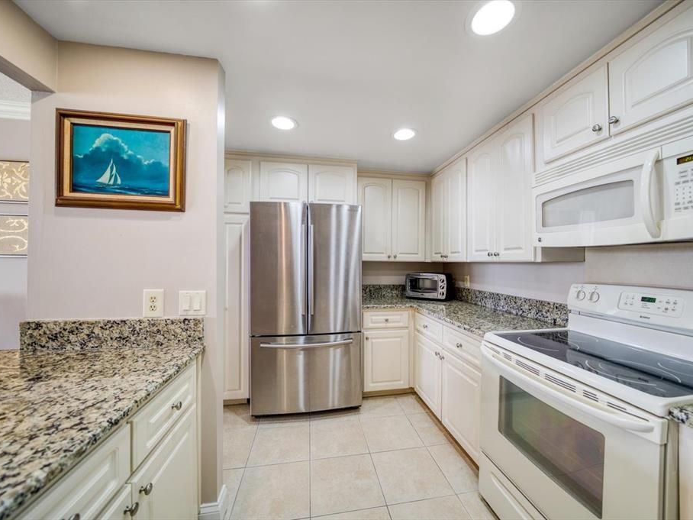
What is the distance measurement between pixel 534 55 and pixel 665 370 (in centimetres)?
143

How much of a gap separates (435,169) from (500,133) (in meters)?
1.03

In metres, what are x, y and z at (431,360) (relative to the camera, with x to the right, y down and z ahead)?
(0.71, 0.83, 2.26)

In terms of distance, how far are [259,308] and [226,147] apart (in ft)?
4.71

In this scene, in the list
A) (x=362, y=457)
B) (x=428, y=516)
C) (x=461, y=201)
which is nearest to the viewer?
(x=428, y=516)

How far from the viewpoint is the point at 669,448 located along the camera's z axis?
73 cm

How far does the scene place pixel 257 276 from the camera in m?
2.23

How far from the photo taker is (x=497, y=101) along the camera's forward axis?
1.67 m

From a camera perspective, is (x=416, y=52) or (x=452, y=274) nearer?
(x=416, y=52)

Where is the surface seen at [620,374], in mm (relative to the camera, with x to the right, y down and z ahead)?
(965, 401, 930)

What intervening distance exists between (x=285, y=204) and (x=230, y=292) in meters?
0.92

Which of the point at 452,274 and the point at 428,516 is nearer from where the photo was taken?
the point at 428,516

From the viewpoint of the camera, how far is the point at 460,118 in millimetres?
1896

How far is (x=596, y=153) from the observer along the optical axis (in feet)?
4.04

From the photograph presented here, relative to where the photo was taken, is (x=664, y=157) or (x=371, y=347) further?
(x=371, y=347)

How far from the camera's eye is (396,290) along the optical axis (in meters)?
3.21

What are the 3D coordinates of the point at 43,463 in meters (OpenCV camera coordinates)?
(-0.58, 0.39, 0.55)

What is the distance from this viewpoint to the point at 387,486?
1.60 metres

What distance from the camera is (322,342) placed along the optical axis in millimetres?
2290

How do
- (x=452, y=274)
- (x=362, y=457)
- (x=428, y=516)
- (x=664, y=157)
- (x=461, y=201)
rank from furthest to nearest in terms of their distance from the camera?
(x=452, y=274), (x=461, y=201), (x=362, y=457), (x=428, y=516), (x=664, y=157)

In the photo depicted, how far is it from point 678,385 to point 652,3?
1376 mm

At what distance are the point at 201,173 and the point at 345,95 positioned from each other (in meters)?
0.94

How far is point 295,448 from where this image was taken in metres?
1.95
